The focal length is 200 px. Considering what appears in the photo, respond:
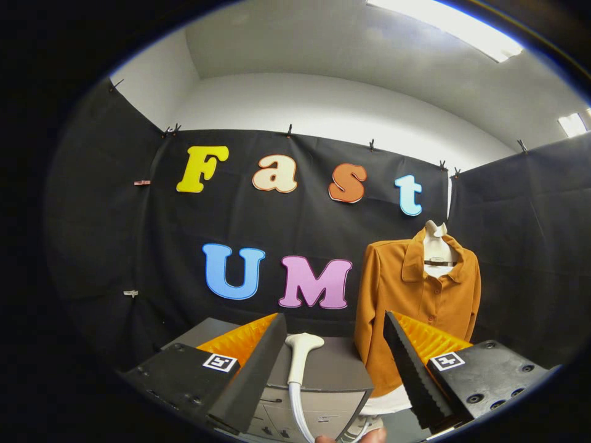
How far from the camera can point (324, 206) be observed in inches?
40.49

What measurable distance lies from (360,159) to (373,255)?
32.16 inches

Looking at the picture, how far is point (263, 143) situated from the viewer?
1071 millimetres

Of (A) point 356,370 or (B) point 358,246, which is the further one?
(B) point 358,246

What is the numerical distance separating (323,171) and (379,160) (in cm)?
36.7

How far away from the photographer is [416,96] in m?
1.316

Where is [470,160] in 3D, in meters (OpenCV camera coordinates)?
(1.463, -0.646, 1.174)

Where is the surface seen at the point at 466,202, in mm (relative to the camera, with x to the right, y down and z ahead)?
(1076, -158, 946)

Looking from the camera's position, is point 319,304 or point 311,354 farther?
point 319,304

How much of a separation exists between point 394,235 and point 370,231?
157 millimetres

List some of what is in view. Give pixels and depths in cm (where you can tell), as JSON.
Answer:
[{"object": "white hose", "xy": [297, 412]}, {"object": "steamer", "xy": [300, 354], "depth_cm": 42.5}, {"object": "grey cabinet", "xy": [332, 369], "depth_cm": 37.7}, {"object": "shirt", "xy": [415, 301], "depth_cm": 41.5}]

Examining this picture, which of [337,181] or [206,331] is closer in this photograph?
[206,331]

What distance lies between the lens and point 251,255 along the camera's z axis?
0.967 metres

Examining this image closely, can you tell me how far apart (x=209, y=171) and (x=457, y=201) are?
1588 millimetres

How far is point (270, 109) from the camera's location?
118.0cm

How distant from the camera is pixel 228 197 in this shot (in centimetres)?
100.7

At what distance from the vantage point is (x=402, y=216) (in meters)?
1.047

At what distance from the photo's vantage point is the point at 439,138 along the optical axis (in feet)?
3.927
